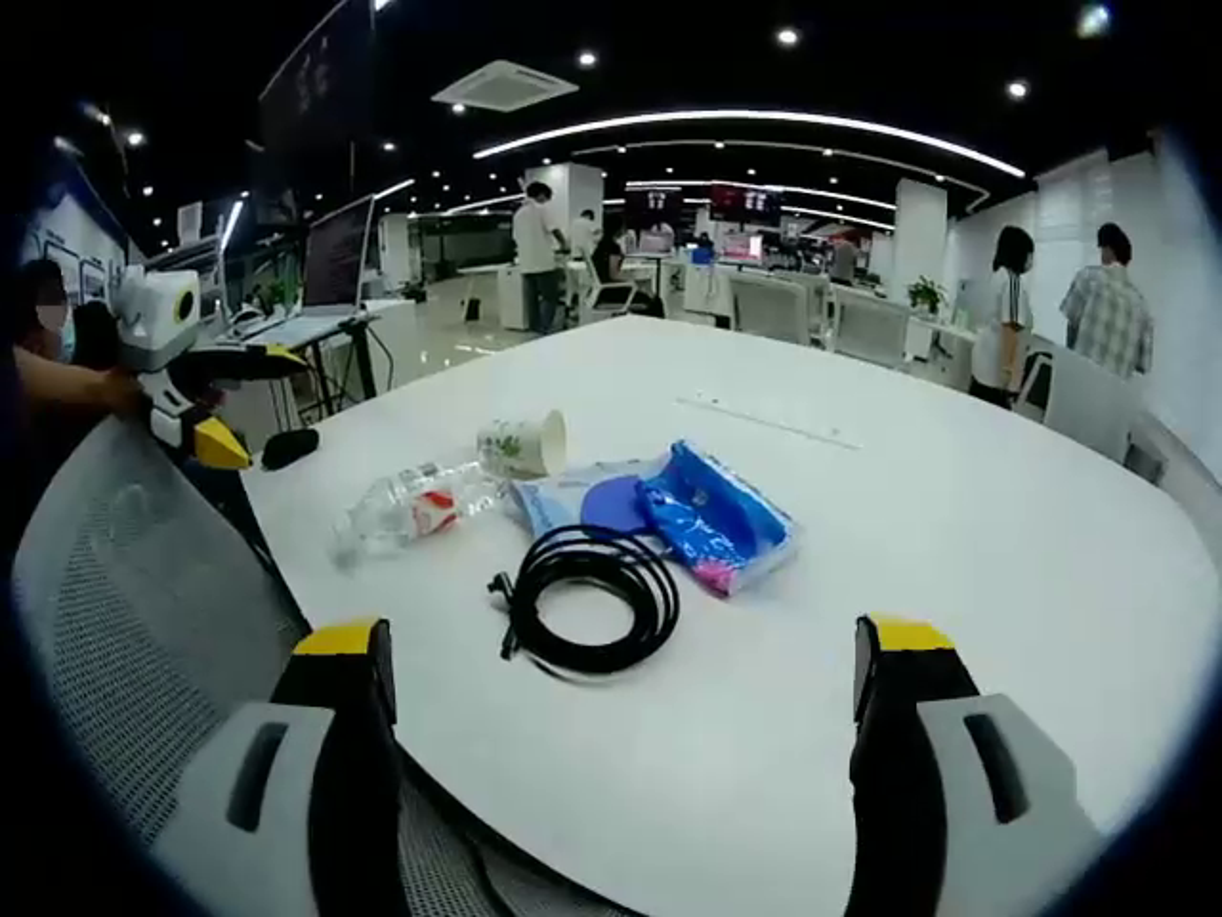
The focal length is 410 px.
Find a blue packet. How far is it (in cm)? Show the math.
Location: (728, 533)
Edge pixels: (679, 558), (745, 484)
Apparent size = sqrt((745 - 679)^2 + (558 - 484)^2) = 99 px
True size ≈ 8.2 cm
Depth = focal length * true size / apparent size = 410 * 8.2 / 99 = 34.0 cm
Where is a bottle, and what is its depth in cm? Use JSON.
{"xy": [417, 501], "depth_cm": 32.0}
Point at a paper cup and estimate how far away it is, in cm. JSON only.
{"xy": [516, 447], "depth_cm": 40.3}
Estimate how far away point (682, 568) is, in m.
0.318
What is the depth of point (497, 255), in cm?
531.5
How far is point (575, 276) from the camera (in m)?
3.512
